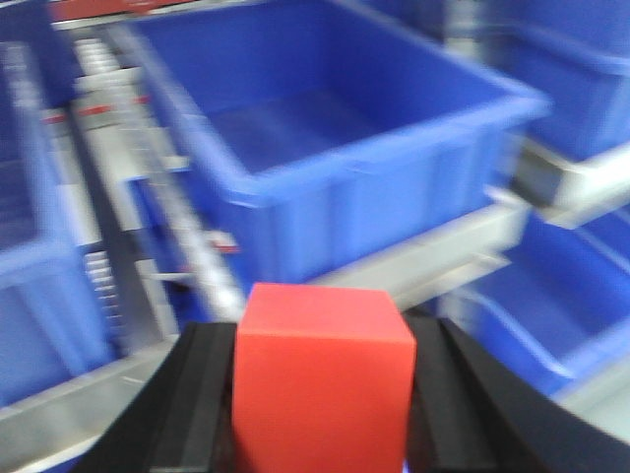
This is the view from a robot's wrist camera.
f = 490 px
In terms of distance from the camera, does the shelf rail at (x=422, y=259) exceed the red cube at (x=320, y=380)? Yes
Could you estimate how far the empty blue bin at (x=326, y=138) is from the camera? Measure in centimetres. 77.5 centimetres
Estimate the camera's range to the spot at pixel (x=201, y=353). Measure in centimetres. 10.0 centimetres
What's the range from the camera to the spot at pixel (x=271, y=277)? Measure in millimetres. 508 millimetres
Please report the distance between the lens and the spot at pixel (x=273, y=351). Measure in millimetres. 91 millimetres
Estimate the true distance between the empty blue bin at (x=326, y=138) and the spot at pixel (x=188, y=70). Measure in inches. 10.1 inches
